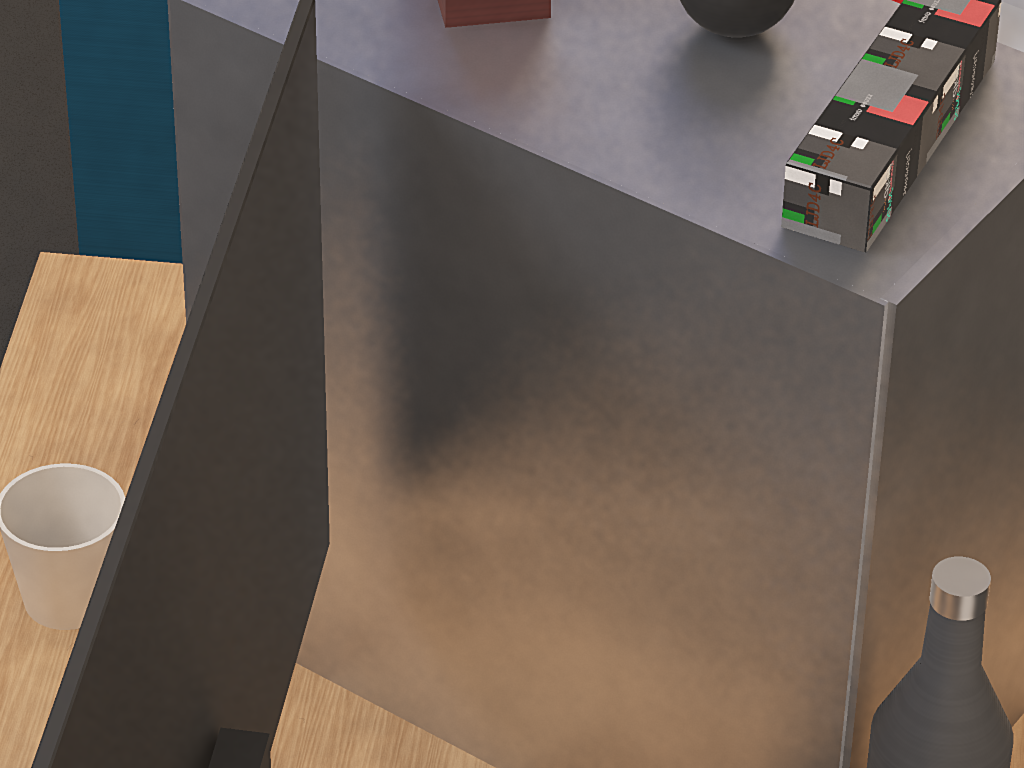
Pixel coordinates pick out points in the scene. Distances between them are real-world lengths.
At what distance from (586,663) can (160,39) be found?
1.601 m

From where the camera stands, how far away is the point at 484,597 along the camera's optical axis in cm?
215.2

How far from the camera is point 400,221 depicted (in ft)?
6.615

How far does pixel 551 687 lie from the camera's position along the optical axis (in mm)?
2160

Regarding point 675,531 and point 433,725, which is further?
point 433,725

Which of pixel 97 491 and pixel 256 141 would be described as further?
pixel 97 491

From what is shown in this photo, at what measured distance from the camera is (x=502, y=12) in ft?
6.590

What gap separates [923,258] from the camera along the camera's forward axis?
1862mm

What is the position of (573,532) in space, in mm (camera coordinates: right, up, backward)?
(34, -82, -2072)

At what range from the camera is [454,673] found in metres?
2.209

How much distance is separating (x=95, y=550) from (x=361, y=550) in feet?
0.592

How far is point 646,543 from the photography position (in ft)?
6.691

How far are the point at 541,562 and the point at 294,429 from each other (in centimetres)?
18.4

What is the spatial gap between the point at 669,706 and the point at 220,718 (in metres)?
0.329

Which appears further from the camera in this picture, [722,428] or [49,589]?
[49,589]

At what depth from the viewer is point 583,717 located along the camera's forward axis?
2157mm

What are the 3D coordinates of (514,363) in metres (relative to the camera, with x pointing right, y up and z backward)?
(0.001, 0.011, -2.024)

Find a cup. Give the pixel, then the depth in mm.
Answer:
(59, 537), 2345 mm
